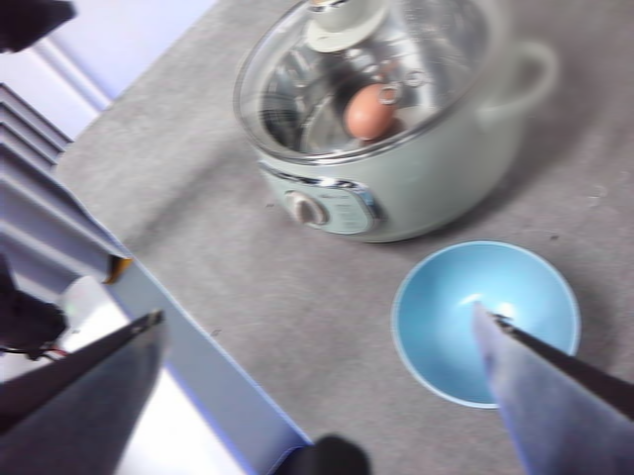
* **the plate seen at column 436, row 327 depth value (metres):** 0.353
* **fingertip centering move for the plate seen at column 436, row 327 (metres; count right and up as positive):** 0.088, -0.122
